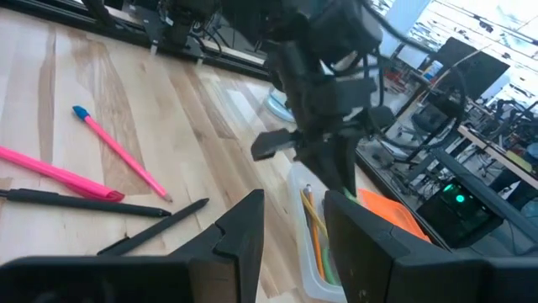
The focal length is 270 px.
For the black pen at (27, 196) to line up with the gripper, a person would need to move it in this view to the right.
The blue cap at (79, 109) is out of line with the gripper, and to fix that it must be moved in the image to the right.
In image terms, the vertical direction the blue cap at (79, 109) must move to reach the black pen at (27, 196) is down.
